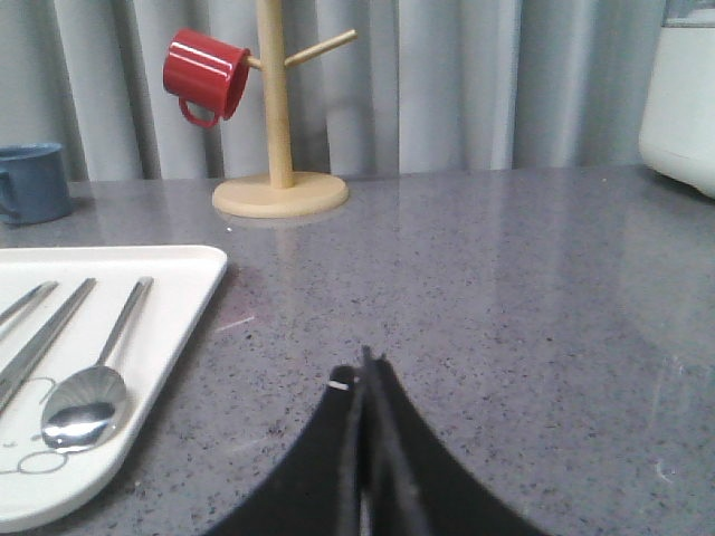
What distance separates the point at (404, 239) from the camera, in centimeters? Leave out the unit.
48.2

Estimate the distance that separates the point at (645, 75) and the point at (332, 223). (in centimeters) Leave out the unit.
43.3

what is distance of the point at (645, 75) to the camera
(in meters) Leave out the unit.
0.662

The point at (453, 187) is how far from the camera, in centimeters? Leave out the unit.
63.9

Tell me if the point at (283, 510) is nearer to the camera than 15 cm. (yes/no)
yes

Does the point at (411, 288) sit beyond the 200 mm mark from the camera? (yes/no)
yes

